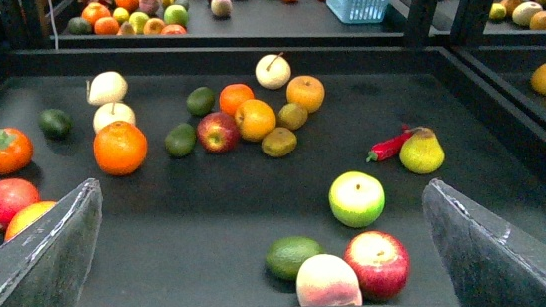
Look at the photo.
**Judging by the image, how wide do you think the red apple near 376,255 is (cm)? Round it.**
7

